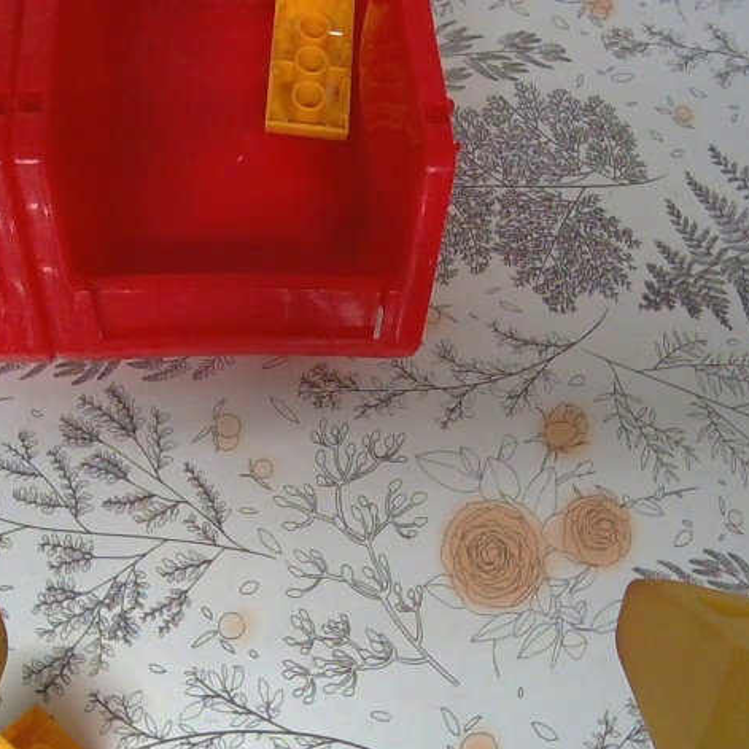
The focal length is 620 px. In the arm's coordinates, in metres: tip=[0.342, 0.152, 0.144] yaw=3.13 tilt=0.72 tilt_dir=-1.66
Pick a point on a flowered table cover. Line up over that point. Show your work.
Flowered table cover: pixel (280, 560)
Going straight down, the gripper lands at: (286, 585)
Error right in the image ≈ -0.002 m
Error up in the image ≈ 0.008 m
Image right, in the arm's axes = (cos(yaw), sin(yaw)) = (cos(3.13), sin(3.13)) = (-1.000, 0.012)
Image up, in the arm's axes = (-sin(yaw), cos(yaw)) = (-0.012, -1.000)
Move = error right × image right + error up × image up = -0.002 × (-1.000, 0.012) + 0.008 × (-0.012, -1.000) = (0.002, -0.008) m
Target = tip + move = (0.342, 0.152) + (0.002, -0.008) = (0.344, 0.144) m
Distance to move = √(0.002² + (-0.008)²) = 0.008 m
Lined up already (within 0.02 m)? 0.008 < 0.02, so yes
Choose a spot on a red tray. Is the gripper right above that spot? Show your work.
Red tray: pixel (185, 231)
Going straight down, the gripper lands at: (286, 585)
Error right in the image ≈ -0.039 m
Error up in the image ≈ 0.132 m
Image right, in the arm's axes = (cos(yaw), sin(yaw)) = (cos(3.13), sin(3.13)) = (-1.000, 0.012)
Image up, in the arm's axes = (-sin(yaw), cos(yaw)) = (-0.012, -1.000)
Move = error right × image right + error up × image up = -0.039 × (-1.000, 0.012) + 0.132 × (-0.012, -1.000) = (0.037, -0.132) m
Target = tip + move = (0.342, 0.152) + (0.037, -0.132) = (0.379, 0.020) m
Distance to move = √(0.037² + (-0.132)²) = 0.137 m
Lined up (within 0.02 m)? 0.137 ≥ 0.02, so no
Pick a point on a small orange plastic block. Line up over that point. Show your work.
Small orange plastic block: pixel (312, 31)
Going straight down, the gripper lands at: (286, 585)
Error right in the image ≈ 0.012 m
Error up in the image ≈ 0.209 m
Image right, in the arm's axes = (cos(yaw), sin(yaw)) = (cos(3.13), sin(3.13)) = (-1.000, 0.012)
Image up, in the arm's axes = (-sin(yaw), cos(yaw)) = (-0.012, -1.000)
Move = error right × image right + error up × image up = 0.012 × (-1.000, 0.012) + 0.209 × (-0.012, -1.000) = (-0.015, -0.209) m
Target = tip + move = (0.342, 0.152) + (-0.015, -0.209) = (0.327, -0.057) m
Distance to move = √((-0.015)² + (-0.209)²) = 0.210 m
Lined up already (within 0.02 m)? 0.210 ≥ 0.02, so no
